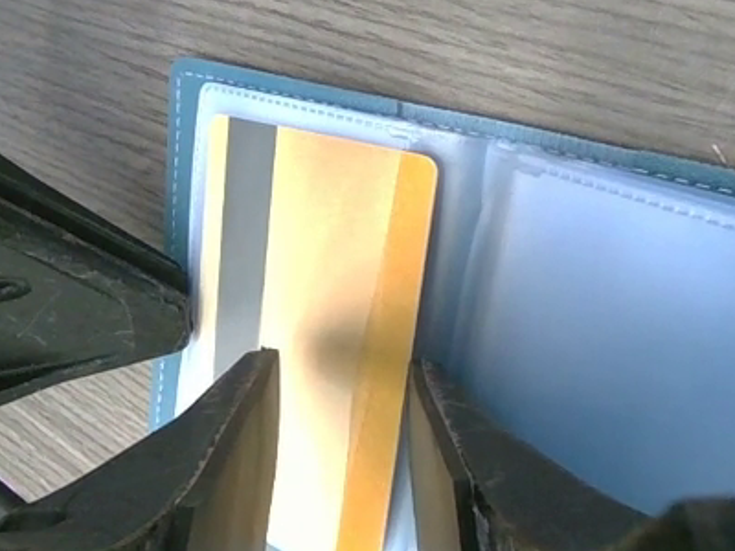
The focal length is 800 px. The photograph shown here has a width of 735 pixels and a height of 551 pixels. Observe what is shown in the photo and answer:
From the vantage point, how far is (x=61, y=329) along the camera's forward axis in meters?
0.158

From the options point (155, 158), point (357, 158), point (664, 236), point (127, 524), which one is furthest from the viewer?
point (155, 158)

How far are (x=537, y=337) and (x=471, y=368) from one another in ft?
0.048

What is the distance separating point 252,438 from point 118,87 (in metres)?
0.111

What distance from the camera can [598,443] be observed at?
5.32 inches

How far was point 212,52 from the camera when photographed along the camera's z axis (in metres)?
0.171

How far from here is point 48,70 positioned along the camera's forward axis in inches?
7.92

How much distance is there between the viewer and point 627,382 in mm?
131

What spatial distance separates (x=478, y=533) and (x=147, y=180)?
139 mm

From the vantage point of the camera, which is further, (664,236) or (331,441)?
(331,441)

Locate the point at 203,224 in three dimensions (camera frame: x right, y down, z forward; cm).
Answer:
(-3.5, -1.1, 17.0)

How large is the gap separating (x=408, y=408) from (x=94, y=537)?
0.084 m

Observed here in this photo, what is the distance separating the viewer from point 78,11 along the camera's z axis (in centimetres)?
19.1

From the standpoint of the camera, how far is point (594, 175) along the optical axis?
13.0 cm

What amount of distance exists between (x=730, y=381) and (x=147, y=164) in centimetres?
13.3

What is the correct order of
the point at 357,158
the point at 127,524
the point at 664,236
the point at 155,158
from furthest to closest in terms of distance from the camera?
1. the point at 155,158
2. the point at 357,158
3. the point at 664,236
4. the point at 127,524

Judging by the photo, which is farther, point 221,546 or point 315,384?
point 315,384

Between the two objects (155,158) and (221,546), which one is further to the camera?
(155,158)

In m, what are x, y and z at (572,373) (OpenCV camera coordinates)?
(0.035, 0.017, 0.136)

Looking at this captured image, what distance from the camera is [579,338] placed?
13.4cm

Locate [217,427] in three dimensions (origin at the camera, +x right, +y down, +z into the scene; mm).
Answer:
(-20, 20, 103)

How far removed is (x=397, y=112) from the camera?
0.147m

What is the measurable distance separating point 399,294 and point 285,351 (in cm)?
3.0
